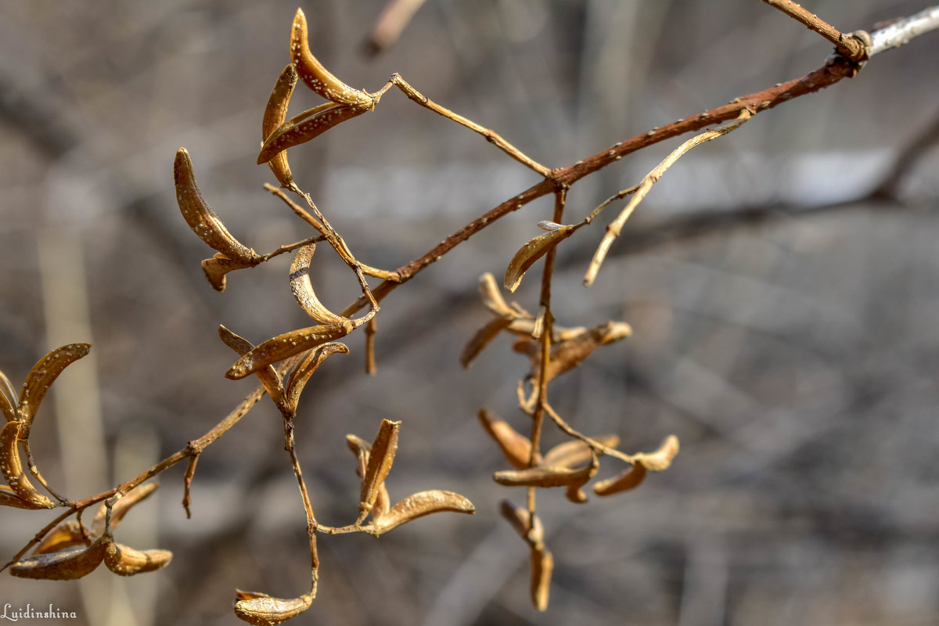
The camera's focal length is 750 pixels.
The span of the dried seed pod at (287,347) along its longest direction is 1.7 cm.
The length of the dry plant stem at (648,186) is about 2.8 cm.
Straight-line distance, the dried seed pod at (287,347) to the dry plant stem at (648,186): 4.7 cm.
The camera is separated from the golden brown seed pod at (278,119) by 8.8 cm.
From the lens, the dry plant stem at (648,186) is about 9.1 cm away.
